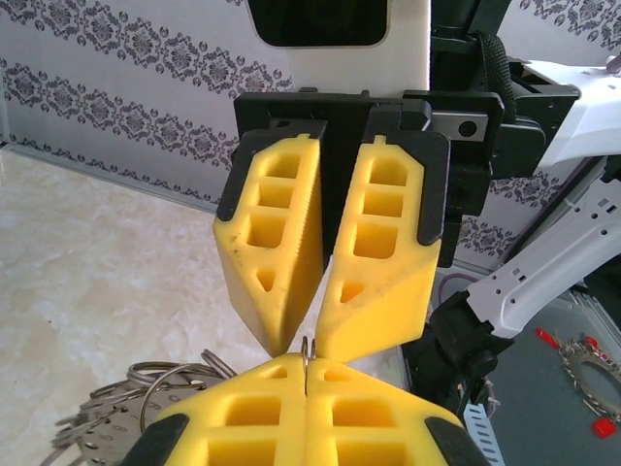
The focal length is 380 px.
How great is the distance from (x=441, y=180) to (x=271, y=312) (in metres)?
0.06

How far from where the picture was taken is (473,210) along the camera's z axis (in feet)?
0.48

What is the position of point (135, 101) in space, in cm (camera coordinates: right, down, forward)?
(-28.3, -22.6, 63.6)

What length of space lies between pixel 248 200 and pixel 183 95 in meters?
0.59

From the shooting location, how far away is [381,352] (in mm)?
553

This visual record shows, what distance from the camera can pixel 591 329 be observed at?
2.601ft

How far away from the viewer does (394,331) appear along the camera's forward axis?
99 millimetres

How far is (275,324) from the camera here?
0.09m

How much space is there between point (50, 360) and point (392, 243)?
16.77 inches

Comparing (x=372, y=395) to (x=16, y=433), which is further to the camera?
(x=16, y=433)

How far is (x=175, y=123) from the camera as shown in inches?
25.90

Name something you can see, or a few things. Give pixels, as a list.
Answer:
- thin silvery keyring (308, 350)

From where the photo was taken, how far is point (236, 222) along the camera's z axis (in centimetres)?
10.6

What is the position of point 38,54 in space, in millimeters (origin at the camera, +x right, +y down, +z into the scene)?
(-419, -286, 595)

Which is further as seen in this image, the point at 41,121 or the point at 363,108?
the point at 41,121

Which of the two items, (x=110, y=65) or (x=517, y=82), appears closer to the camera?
(x=517, y=82)

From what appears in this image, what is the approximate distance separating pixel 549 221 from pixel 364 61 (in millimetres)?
763

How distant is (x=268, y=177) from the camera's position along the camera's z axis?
0.11 m
